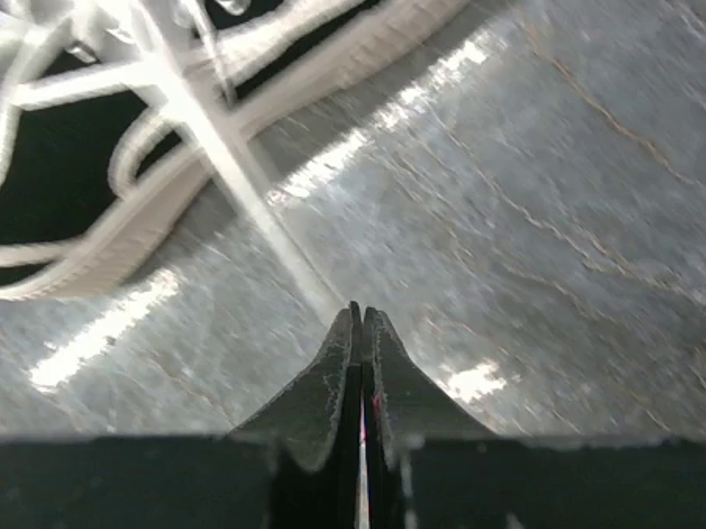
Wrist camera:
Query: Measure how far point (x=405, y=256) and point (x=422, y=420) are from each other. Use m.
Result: 0.120 m
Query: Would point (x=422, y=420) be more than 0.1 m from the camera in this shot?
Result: no
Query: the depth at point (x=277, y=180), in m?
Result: 0.215 m
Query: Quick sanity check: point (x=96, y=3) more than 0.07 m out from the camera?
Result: yes
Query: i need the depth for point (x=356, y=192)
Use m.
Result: 0.204 m
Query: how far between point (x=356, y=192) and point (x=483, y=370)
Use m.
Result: 0.071 m
